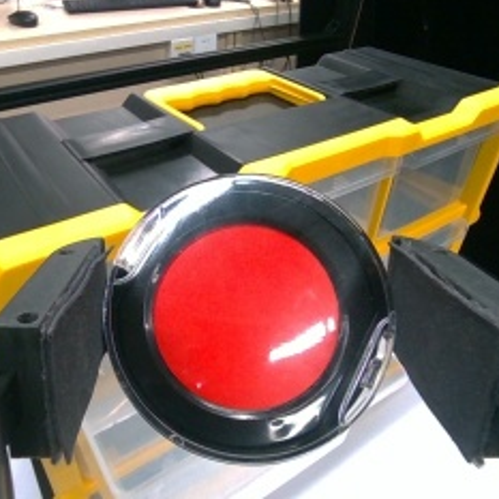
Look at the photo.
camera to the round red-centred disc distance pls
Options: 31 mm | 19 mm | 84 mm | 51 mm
84 mm
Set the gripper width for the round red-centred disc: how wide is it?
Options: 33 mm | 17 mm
33 mm
